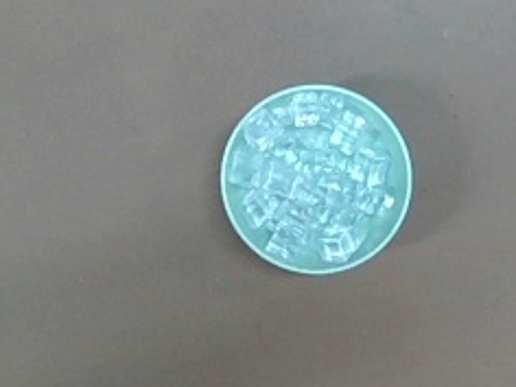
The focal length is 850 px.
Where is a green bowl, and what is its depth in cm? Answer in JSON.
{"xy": [313, 169], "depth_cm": 61.2}
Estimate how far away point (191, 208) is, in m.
0.649
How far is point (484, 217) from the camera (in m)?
0.650
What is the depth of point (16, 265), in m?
0.654
